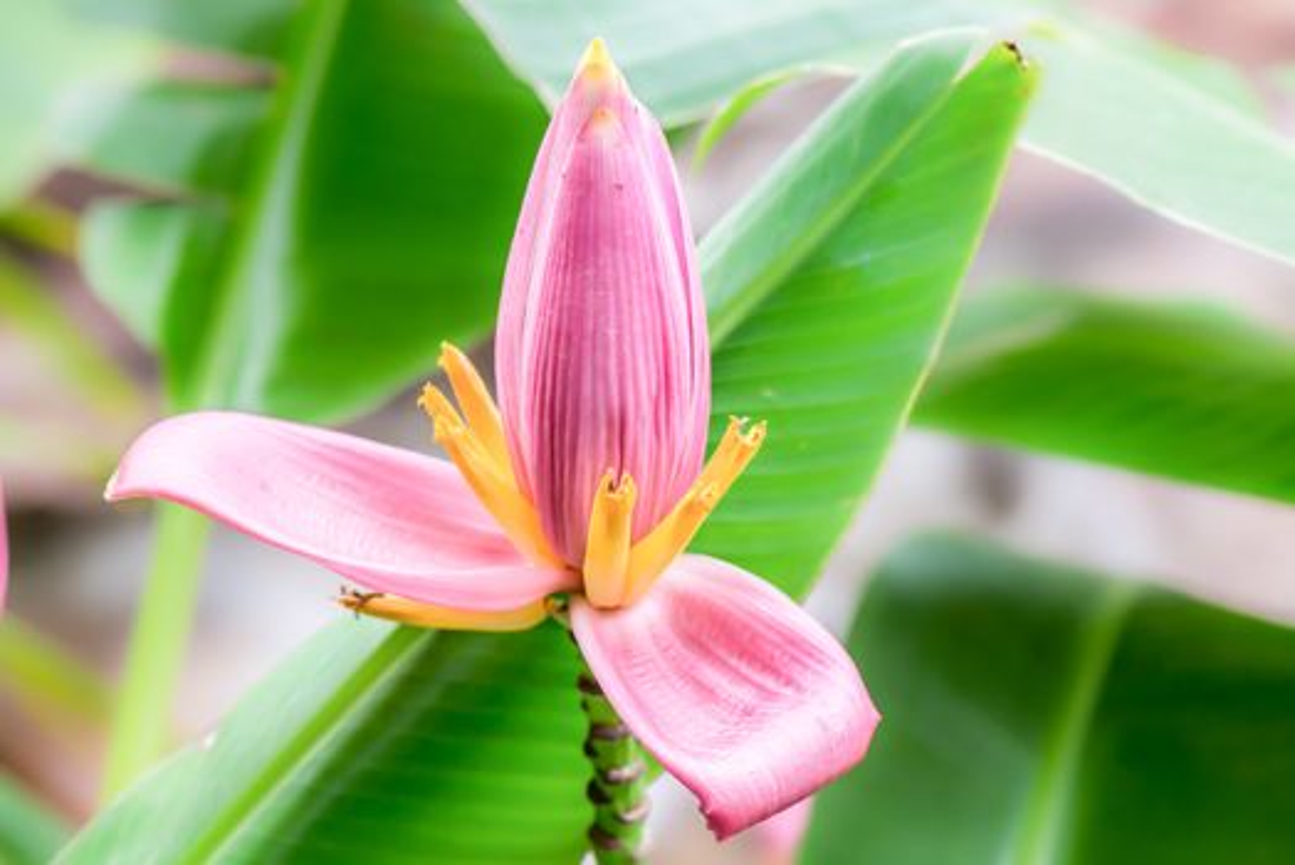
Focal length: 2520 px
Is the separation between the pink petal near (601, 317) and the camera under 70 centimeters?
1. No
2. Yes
2
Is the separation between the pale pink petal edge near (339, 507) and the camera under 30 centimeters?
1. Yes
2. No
2
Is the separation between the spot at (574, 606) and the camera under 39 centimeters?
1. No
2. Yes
1
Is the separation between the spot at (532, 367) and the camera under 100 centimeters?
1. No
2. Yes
2
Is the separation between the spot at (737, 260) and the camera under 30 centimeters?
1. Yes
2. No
2
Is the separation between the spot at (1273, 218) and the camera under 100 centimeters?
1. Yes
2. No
1
